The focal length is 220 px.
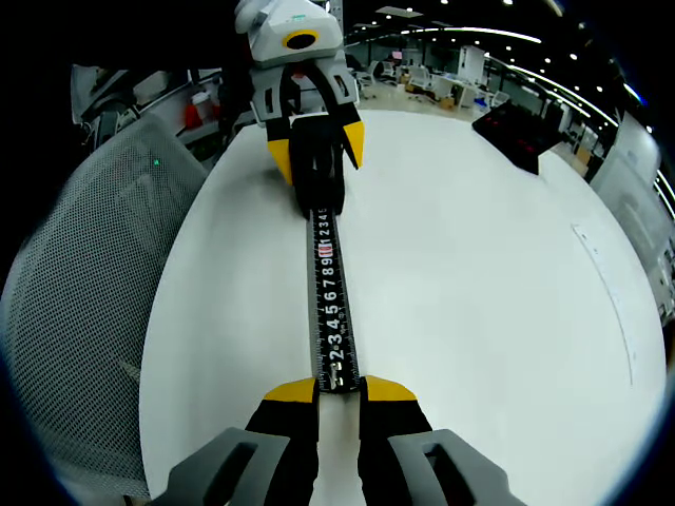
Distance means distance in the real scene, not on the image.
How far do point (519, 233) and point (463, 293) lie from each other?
135 mm

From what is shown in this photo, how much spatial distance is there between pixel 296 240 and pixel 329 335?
0.09m

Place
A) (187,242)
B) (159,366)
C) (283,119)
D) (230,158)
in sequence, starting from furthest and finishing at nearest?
1. (230,158)
2. (187,242)
3. (283,119)
4. (159,366)

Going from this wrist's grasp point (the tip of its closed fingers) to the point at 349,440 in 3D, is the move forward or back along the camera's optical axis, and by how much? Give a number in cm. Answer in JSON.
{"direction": "back", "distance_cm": 2.4}

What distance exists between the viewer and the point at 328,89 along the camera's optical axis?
0.536 feet

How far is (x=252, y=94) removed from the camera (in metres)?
0.16

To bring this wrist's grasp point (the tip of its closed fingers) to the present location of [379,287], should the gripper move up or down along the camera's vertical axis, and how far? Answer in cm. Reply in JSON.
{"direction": "up", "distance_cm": 4.7}

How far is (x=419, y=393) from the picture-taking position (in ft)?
0.38

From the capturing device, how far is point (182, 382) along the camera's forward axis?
0.12m

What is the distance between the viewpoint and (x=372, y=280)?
0.17m

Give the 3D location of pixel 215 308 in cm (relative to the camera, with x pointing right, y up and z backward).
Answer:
(-9.6, -3.2, -15.2)

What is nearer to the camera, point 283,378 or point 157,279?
point 283,378

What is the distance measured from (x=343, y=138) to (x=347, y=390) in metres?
0.21

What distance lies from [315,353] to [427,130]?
0.45m

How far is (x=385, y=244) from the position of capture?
7.35 inches

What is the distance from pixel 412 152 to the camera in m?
0.29

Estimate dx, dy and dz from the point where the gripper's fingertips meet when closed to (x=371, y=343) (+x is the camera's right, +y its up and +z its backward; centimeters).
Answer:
(1.7, 1.3, -1.2)

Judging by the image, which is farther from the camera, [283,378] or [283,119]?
[283,119]

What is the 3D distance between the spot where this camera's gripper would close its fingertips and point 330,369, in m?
0.01

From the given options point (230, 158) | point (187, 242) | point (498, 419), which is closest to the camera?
point (498, 419)

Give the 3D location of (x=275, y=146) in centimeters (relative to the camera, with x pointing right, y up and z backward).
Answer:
(-6.1, 11.6, -18.4)

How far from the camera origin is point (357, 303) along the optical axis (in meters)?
0.15

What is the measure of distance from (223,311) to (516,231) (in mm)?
310

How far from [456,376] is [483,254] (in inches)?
4.68

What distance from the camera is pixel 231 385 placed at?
119mm

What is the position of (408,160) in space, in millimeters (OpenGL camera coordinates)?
(96, 149, -275)
